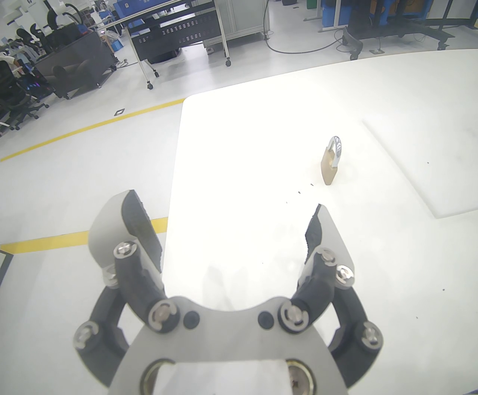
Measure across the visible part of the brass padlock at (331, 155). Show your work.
Real size ~ 6.7 cm
Opposite edges: (325, 183), (336, 136)
Size in pixels = sqrt((336 - 325)**2 + (183 - 136)**2) = 48 px
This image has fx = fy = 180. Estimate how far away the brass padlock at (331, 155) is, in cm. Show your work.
Depth = focal length * real size / size in pixels = 180 * 6.7 / 48 = 25.1 cm
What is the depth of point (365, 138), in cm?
28.8
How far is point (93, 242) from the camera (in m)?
0.085
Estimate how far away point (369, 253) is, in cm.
20.3
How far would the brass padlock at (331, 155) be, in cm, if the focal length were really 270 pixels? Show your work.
Depth = focal length * real size / size in pixels = 270 * 6.7 / 48 = 37.7 cm
